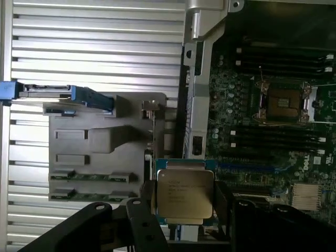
<question>Depth to pixel (x=196, y=196), please. Report lengths in centimetres.</question>
<answer>~14.0cm.</answer>
<question>Give the depth of the cpu near (x=184, y=194) relative to the camera. Report lengths in centimetres.</question>
<answer>~14.1cm.</answer>
<question>Estimate the camera's range to pixel (x=56, y=222). Report lengths in centimetres.</question>
<answer>~39.4cm.</answer>
<question>Please report the distance between the lens and pixel (x=153, y=125). Report lengths in centimetres.</question>
<answer>~30.1cm.</answer>
<question>farther from camera: pixel (x=119, y=26) or pixel (x=92, y=133)?</question>
<answer>Pixel (x=119, y=26).</answer>
<question>Tell me if pixel (x=246, y=60) is nearer to the camera than 50cm.</question>
<answer>Yes.</answer>
